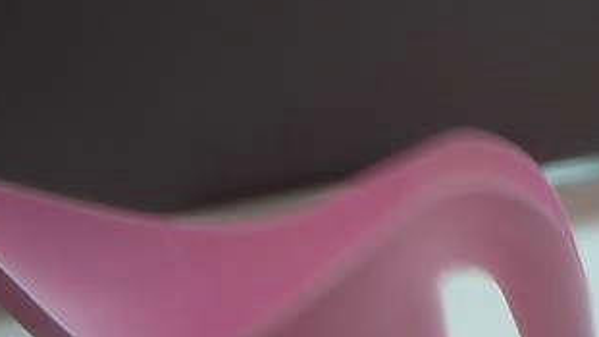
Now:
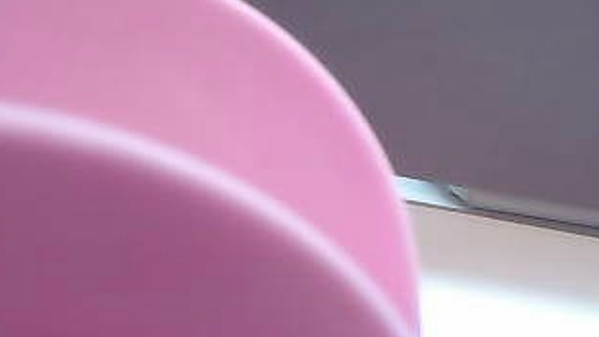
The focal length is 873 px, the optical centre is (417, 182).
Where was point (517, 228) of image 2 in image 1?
out of view
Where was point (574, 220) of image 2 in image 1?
out of view
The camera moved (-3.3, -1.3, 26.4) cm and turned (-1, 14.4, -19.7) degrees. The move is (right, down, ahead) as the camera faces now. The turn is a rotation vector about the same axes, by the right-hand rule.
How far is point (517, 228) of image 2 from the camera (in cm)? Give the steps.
Match in image 1: out of view, so can't triangulate
Depth ≈ 58.3 cm
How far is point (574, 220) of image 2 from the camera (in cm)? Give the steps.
Match in image 1: out of view, so can't triangulate
Depth ≈ 58.9 cm
